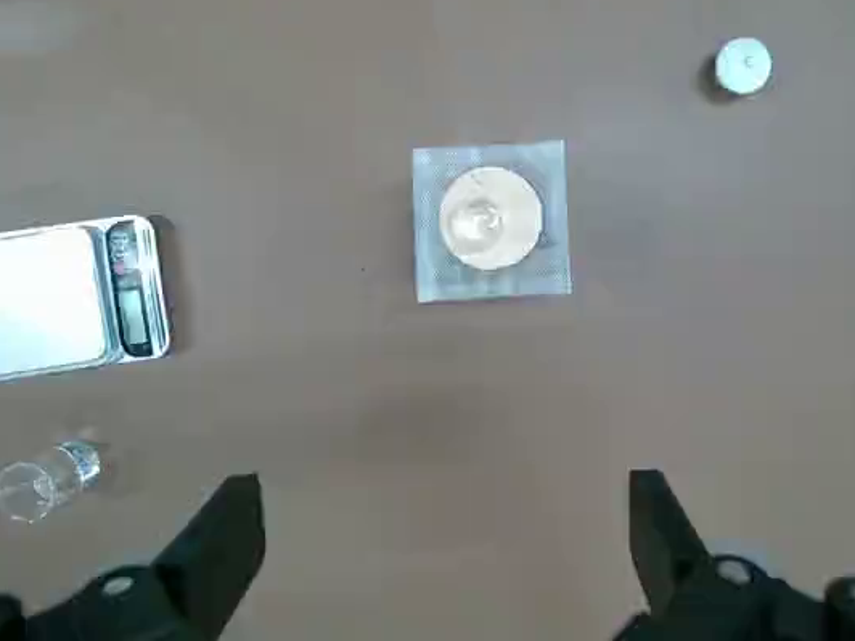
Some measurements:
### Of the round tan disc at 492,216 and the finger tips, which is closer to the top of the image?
the round tan disc at 492,216

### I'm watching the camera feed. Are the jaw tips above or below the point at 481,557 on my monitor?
above

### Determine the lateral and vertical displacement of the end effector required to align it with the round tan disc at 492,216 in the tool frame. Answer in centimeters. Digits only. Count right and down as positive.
1.3, -4.8

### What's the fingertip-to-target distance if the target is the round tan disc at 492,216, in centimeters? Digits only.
35.8

